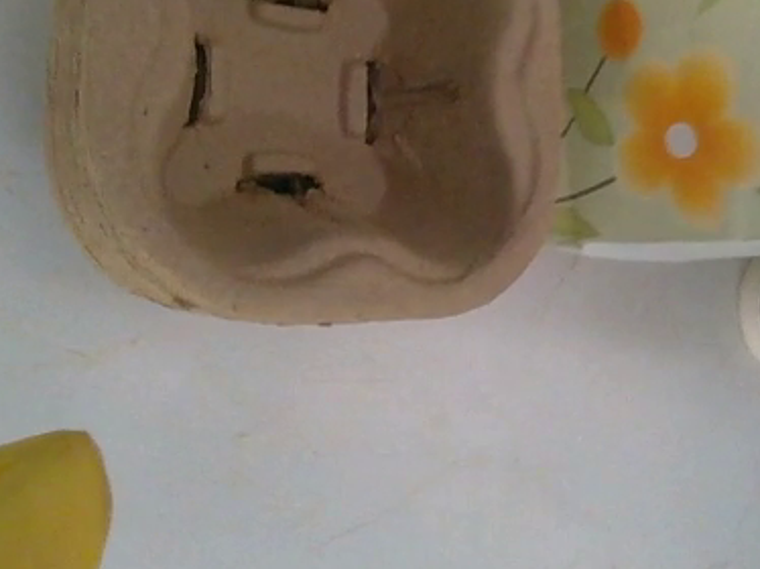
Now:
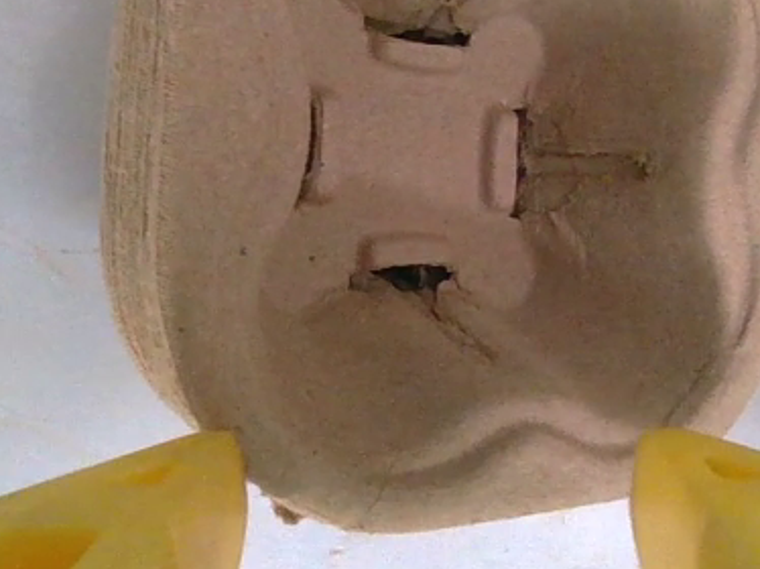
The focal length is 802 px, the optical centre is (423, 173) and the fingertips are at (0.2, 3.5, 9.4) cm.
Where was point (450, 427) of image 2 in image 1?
[300, 251]
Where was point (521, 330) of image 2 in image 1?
[371, 220]
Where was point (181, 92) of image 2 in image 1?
[99, 0]
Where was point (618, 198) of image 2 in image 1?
[440, 117]
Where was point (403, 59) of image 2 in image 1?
[275, 19]
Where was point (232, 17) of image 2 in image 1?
out of view
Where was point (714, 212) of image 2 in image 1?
[504, 117]
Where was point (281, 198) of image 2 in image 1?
[173, 78]
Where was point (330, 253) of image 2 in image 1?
[220, 163]
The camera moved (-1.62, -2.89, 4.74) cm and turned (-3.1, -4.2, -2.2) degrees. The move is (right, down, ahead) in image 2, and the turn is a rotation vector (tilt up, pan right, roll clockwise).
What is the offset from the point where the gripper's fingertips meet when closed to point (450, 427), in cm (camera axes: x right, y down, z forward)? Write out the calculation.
Same point in image 1: (300, 251)
Lens distortion: small
Without the rotation = (300, 251) rotated by (3.1, 4.2, 2.2) degrees = (358, 203)
Parallax in y = 203 - 427 = -224 px
Pixels from centre = 203 - 173 = 30 px
Depth = (focal length · move down - pixels from centre · move ahead) / parallax = (802 · (-2.89) - 30 · 4.74) / (-224) = (-2317.78 - 142.2) / (-224) = -2459.98 / (-224) = 11.0 cm
Right of the camera = (x - centre x) · depth / focal length = (450 - 423) · 11.0 / 802 = 0.4 cm
Down from the camera = (y - centre y) · depth / focal length = (427 - 173) · 11.0 / 802 = 3.5 cm
From the fingertips = (right, down, depth) - fingertips = (0.4, 3.5, 11.0) - (0.2, 3.5, 9.4) = (0.2, 0.0, 1.6) cm
Between the fingers? maybe
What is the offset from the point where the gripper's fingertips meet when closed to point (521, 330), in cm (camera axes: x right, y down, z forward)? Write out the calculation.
Same point in image 1: (371, 220)
Lens distortion: small
Without the rotation = (371, 220) rotated by (3.1, 4.2, 2.2) degrees = (429, 176)
Parallax in y = 176 - 330 = -154 px
Pixels from centre = 176 - 173 = 3 px
Depth = (focal length · move down - pixels from centre · move ahead) / parallax = (802 · (-2.89) - 3 · 4.74) / (-154) = (-2317.78 - 14.22) / (-154) = -2332 / (-154) = 15.1 cm
Right of the camera = (x - centre x) · depth / focal length = (521 - 423) · 15.1 / 802 = 1.8 cm
Down from the camera = (y - centre y) · depth / focal length = (330 - 173) · 15.1 / 802 = 3.0 cm
From the fingertips = (right, down, depth) - fingertips = (1.8, 3.0, 15.1) - (0.2, 3.5, 9.4) = (1.6, -0.5, 5.7) cm
Between the fingers? no
